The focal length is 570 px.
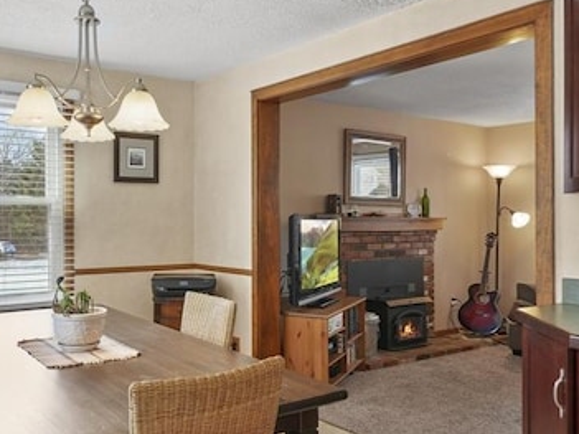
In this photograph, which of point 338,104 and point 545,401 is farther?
point 338,104

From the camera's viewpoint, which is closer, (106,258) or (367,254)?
(106,258)

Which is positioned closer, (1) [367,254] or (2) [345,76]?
(2) [345,76]

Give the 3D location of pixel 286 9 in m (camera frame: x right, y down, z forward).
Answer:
(-0.03, -1.09, 3.04)

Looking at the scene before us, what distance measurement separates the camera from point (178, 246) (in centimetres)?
445

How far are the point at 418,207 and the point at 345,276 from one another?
1.32 m

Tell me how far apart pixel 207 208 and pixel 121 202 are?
0.68 metres

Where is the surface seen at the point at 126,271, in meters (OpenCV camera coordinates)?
(-1.23, 0.41, 4.13)

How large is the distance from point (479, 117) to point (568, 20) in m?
4.20

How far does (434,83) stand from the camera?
16.0 feet

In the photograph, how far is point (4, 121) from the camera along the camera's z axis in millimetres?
3550

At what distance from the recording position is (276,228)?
4.11 meters

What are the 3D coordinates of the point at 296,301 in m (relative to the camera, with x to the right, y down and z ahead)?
(0.04, 0.65, 4.40)

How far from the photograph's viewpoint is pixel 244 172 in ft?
13.3

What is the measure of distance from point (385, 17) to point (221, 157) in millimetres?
1617

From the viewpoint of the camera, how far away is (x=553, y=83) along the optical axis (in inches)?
99.7

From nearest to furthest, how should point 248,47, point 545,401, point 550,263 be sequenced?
point 545,401 < point 550,263 < point 248,47

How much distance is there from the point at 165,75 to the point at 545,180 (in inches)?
110

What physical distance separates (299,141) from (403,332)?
2141mm

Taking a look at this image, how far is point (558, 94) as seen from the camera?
2.52 meters

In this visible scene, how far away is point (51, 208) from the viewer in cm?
377

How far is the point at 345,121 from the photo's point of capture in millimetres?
5683

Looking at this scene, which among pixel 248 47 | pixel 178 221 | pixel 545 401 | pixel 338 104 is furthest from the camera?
pixel 338 104
